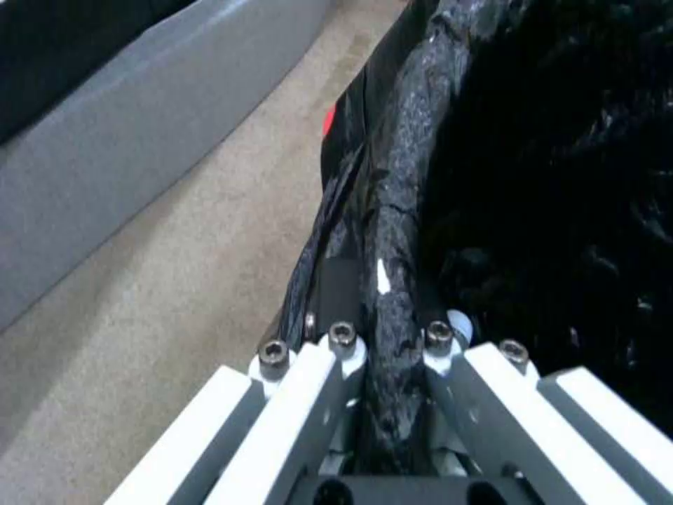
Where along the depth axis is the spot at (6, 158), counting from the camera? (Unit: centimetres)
37cm
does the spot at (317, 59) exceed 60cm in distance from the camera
yep
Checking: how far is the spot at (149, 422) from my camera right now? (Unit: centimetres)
41cm
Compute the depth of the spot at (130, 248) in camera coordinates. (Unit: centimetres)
53cm
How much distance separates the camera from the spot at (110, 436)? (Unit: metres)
0.40m
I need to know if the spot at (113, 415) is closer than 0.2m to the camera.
nope
